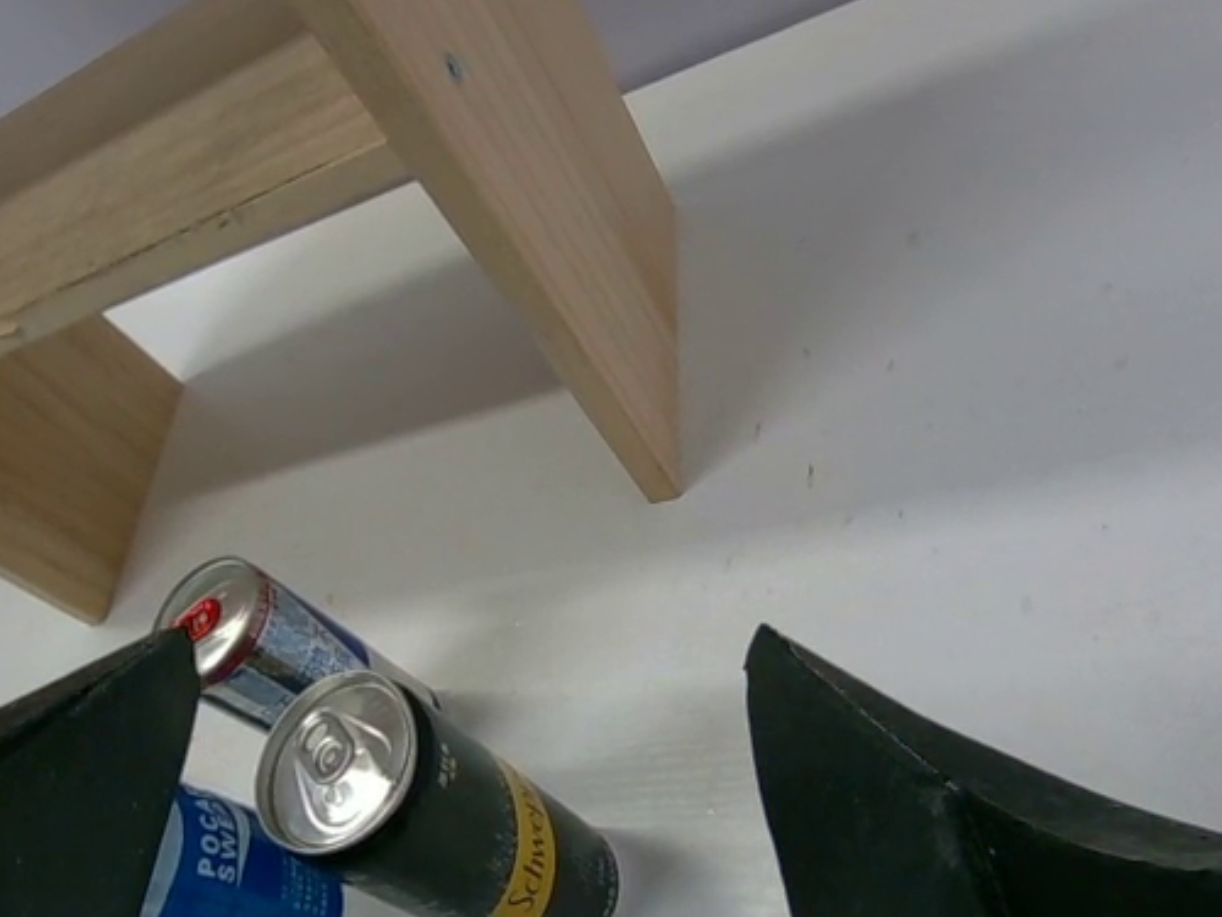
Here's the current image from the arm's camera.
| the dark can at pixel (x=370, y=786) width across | 2.0 inches |
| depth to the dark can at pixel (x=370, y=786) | 10.2 inches |
